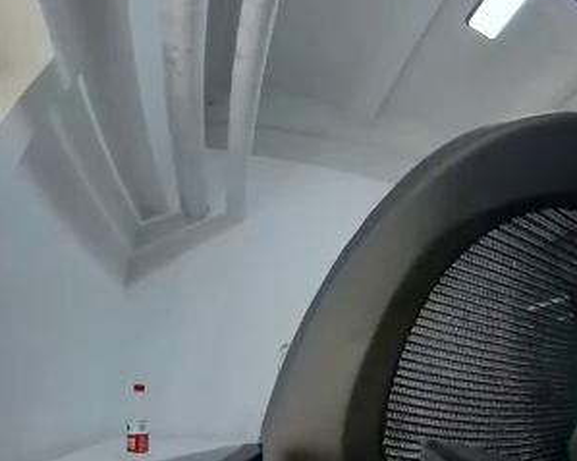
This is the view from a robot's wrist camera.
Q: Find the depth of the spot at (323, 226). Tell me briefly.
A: It's roughly 1.72 m from the lens.
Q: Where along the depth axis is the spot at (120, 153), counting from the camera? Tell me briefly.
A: It's about 1.20 m away.
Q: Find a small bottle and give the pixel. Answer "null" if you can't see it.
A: (136, 417)
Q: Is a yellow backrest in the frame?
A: no
